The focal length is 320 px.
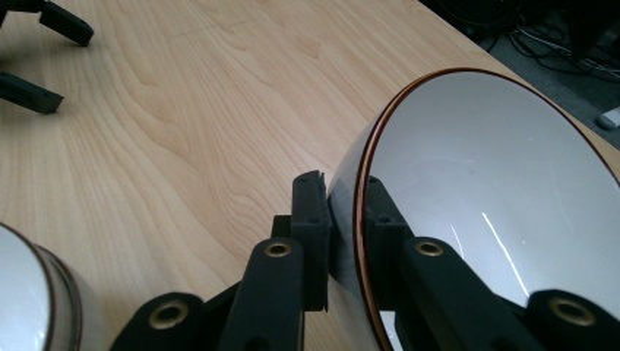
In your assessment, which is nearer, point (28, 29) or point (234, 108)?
point (234, 108)

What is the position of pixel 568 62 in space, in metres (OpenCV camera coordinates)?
(1.337, -0.585, 1.631)

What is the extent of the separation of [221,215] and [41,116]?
0.188m

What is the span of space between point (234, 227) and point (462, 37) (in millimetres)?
351

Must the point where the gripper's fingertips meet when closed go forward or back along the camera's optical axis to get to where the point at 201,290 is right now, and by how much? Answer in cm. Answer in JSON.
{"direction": "forward", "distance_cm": 8.9}

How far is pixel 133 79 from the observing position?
304 mm

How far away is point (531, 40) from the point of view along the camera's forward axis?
171.7cm

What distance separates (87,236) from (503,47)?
2.001m

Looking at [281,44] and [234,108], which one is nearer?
[234,108]

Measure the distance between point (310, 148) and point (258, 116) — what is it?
0.192 feet

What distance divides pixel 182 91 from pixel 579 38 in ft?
6.665

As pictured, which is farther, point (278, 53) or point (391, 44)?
point (391, 44)

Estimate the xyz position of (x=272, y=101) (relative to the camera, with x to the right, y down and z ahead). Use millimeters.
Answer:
(-34, -69, 299)

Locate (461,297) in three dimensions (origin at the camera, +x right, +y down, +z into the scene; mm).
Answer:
(25, 21, 53)

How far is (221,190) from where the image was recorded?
9.53 inches

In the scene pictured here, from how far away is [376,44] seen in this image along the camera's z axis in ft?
1.181

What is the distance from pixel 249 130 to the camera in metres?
0.276

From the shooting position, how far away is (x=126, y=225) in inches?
8.74

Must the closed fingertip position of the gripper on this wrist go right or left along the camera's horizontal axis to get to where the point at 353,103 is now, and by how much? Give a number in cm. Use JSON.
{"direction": "right", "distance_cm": 3.3}

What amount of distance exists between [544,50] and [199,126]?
2.040 m

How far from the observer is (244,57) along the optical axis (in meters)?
0.330

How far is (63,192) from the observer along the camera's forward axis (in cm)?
23.3

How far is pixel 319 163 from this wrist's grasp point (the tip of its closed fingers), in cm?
15.1

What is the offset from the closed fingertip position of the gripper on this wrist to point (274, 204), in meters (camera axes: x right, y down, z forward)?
(-0.035, 0.015, 0.127)

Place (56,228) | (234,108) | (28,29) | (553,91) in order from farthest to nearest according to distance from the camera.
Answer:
(553,91) > (28,29) > (234,108) > (56,228)

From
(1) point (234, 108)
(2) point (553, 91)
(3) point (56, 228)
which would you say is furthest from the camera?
(2) point (553, 91)

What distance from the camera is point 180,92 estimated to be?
0.974ft
